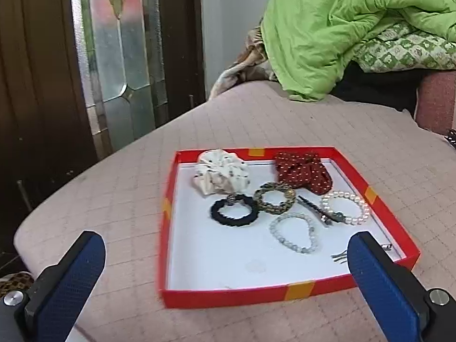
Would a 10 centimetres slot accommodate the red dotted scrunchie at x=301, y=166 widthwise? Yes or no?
yes
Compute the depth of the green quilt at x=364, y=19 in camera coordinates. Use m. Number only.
0.718
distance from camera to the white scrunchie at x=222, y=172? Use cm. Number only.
37.2
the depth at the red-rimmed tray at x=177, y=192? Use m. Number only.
0.405
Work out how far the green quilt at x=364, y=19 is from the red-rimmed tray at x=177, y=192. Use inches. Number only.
27.6
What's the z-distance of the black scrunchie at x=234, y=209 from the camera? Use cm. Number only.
36.9
